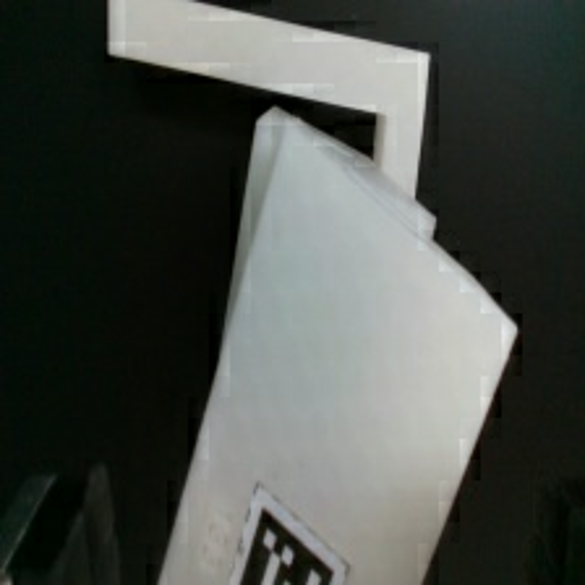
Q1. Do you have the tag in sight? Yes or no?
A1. yes

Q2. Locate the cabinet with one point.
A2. No cabinet in view, so I can't say.

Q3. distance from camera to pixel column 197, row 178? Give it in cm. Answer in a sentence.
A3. That's 25.9 cm.

